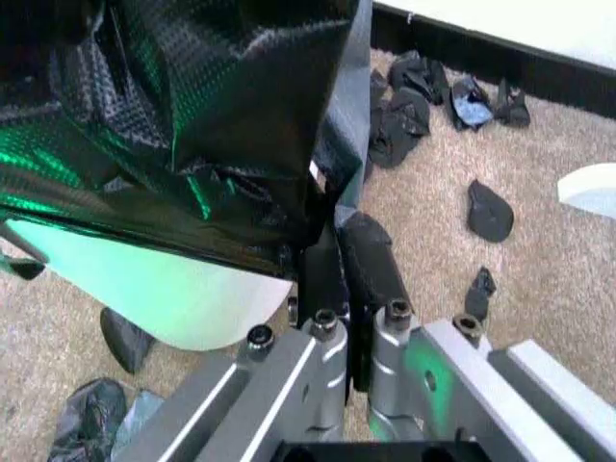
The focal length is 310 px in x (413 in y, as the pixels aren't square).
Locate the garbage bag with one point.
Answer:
[192,115]

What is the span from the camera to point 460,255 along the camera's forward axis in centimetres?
37.0

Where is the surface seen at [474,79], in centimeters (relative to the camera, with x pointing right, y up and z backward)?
(26.2, 17.7, -47.8)

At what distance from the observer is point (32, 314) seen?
1.019 ft

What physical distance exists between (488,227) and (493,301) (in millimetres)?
71

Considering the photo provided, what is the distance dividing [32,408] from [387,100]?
0.479 m

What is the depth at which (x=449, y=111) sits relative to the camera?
451 millimetres

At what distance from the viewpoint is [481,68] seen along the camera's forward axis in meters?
0.467

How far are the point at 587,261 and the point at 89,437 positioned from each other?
54.7 cm

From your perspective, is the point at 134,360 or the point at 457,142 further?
the point at 457,142

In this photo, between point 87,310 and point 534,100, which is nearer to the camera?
point 87,310

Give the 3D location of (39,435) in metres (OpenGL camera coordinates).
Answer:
(-0.233, -0.134, -0.273)

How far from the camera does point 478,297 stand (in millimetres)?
350

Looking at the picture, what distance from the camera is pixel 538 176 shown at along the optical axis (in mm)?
417

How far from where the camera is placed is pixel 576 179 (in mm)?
392

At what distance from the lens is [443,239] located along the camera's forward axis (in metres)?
0.377

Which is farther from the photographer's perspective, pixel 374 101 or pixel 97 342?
pixel 374 101

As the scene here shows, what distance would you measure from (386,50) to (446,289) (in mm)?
297
